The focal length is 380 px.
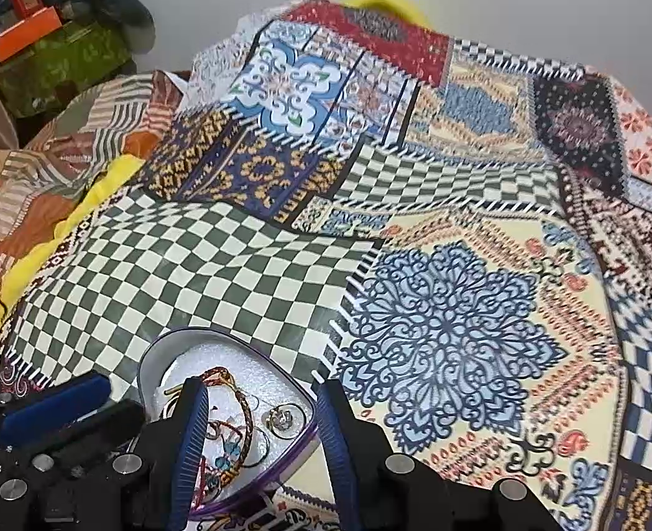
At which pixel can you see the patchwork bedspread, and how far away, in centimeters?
(444, 322), 21.2 centimeters

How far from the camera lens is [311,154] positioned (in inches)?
15.02

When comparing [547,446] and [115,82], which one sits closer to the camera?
[547,446]

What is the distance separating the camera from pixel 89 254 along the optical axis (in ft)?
0.864

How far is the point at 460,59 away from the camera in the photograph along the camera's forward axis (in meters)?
0.540

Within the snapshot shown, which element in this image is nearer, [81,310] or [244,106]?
[81,310]

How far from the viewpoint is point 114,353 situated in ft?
0.704

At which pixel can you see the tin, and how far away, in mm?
(171, 347), 198 mm

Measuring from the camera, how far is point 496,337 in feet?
0.659

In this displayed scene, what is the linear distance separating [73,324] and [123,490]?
0.719 ft

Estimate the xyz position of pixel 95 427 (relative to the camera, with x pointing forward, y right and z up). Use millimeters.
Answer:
(110, -81, -58)

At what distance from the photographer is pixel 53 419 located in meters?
0.117

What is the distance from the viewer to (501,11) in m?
0.928

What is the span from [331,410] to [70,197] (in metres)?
0.729

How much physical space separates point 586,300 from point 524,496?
18.1 cm

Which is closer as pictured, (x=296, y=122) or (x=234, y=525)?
(x=234, y=525)

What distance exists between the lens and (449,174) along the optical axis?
0.361 metres

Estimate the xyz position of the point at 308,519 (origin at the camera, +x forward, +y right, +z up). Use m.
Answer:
(0.156, -0.004, -0.121)

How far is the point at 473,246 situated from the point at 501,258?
0.074ft
